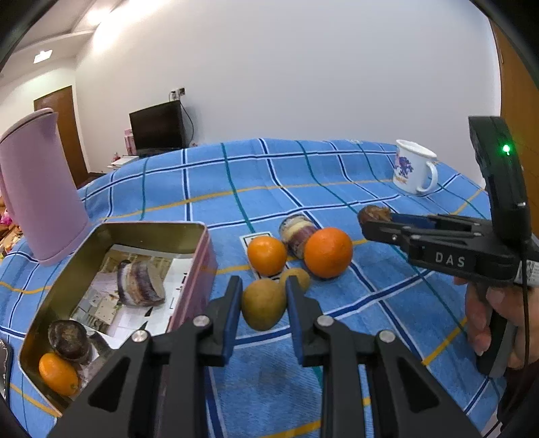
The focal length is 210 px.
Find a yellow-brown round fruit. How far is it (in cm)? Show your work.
Position in the image: (262, 298)
Edges: (246, 287), (279, 320)
Size in pixels = sqrt((279 - 246)**2 + (320 - 287)**2) = 47 px
Real size ~ 2.5 cm
Depth = focal length * real size / size in pixels = 210 * 2.5 / 47 = 11.2 cm
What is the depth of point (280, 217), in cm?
27.2
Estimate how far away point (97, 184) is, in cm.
31.0
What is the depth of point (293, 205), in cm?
29.0
